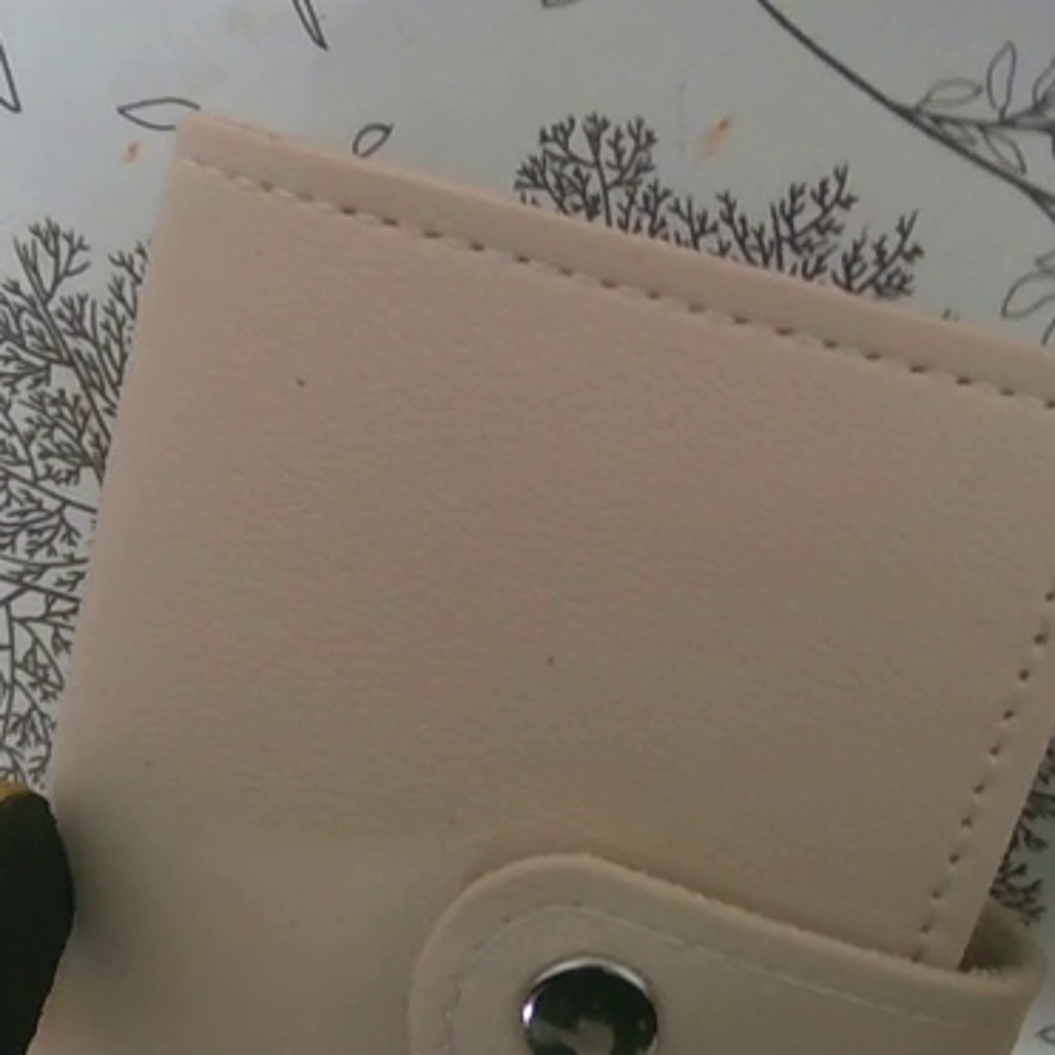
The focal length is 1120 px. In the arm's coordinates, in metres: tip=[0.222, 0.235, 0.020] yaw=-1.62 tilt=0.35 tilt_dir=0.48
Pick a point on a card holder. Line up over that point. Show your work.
Card holder: pixel (598, 604)
Going straight down, the gripper lands at: (607, 838)
Gap right in the image ≈ 0.002 m
Gap up in the image ≈ 0.024 m
Image right, in the arm's axes = (cos(yaw), sin(yaw)) = (cos(-1.62), sin(-1.62)) = (-0.049, -0.999)
Image up, in the arm's axes = (-sin(yaw), cos(yaw)) = (0.999, -0.049)
Move = gap right × image right + gap up × image up = 0.002 × (-0.049, -0.999) + 0.024 × (0.999, -0.049) = (0.024, -0.003) m
Goal = tip + move = (0.222, 0.235) + (0.024, -0.003) = (0.246, 0.232) m
Length of the move = √(0.024² + (-0.003)²) = 0.024 m
Lined up before the move (within 0.02 m)? 0.024 ≥ 0.02, so no
